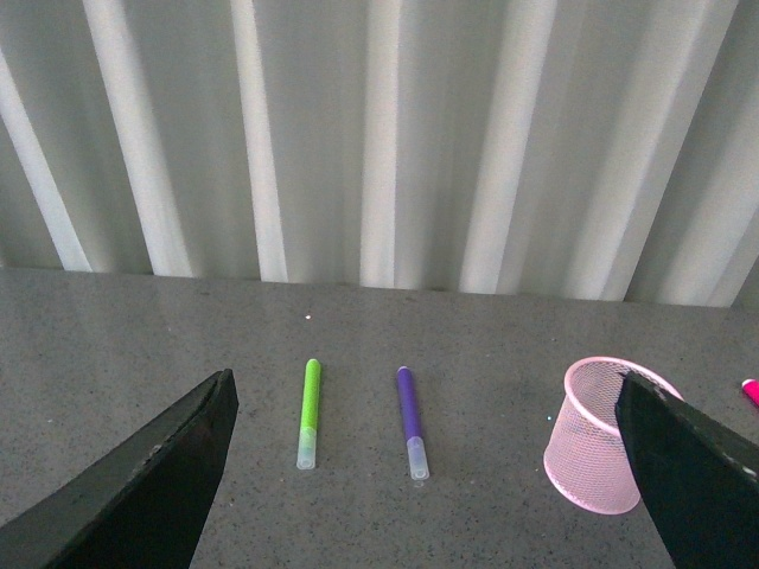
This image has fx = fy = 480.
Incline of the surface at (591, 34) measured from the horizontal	83°
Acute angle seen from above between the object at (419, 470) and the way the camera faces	6°
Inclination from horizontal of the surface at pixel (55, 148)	87°
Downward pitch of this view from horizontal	30°
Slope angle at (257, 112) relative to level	85°
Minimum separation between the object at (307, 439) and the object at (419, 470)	3.2 inches
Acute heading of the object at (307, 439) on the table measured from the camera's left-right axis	87°
